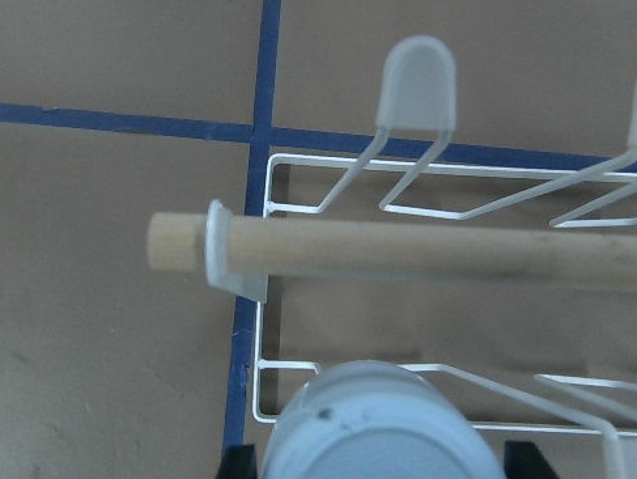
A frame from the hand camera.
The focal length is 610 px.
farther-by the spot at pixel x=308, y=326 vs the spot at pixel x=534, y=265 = 17.1 centimetres
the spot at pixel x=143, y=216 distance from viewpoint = 31.4 centimetres
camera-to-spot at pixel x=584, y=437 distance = 29.9 centimetres
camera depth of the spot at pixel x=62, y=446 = 29.8 centimetres
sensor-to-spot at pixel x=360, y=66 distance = 32.6 centimetres
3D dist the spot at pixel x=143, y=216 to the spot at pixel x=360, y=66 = 13.9 centimetres
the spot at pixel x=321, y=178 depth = 31.6 centimetres
